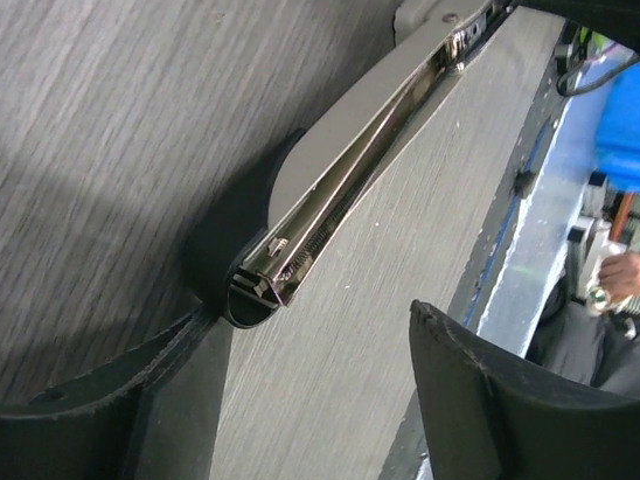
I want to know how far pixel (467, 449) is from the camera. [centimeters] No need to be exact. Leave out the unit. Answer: 9
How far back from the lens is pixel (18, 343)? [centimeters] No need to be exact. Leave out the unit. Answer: 11
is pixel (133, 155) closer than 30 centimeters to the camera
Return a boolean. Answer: True
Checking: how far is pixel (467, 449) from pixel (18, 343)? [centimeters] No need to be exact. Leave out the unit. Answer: 10
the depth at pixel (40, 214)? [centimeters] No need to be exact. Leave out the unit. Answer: 10
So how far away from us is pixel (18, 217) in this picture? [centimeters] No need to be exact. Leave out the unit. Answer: 10
